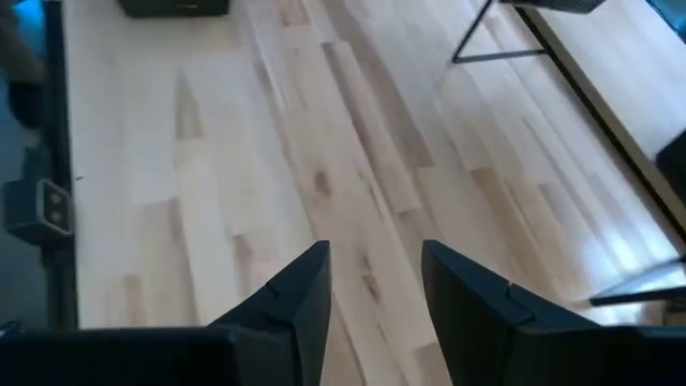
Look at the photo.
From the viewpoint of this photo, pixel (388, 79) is 509 millimeters away.
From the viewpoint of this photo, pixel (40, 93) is 383 millimeters away.
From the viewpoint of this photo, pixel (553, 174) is 496 millimeters away.
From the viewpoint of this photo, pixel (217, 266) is 345 millimeters away.
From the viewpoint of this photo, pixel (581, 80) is 587 millimeters away.
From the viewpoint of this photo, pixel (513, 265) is 417 millimeters away.
